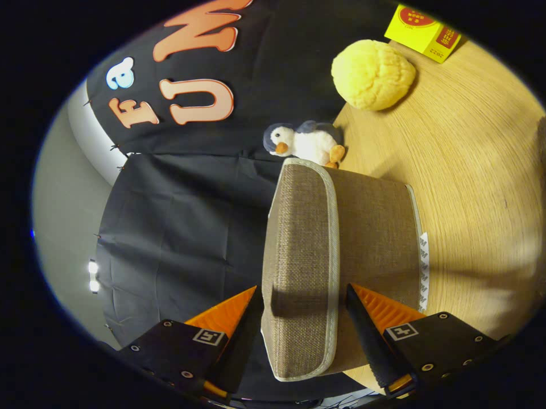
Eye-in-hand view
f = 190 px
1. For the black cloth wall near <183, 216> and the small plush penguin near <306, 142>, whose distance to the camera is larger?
The black cloth wall.
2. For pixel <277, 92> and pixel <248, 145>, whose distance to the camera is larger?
Pixel <248, 145>.
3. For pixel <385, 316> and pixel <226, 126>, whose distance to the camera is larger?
Pixel <226, 126>.
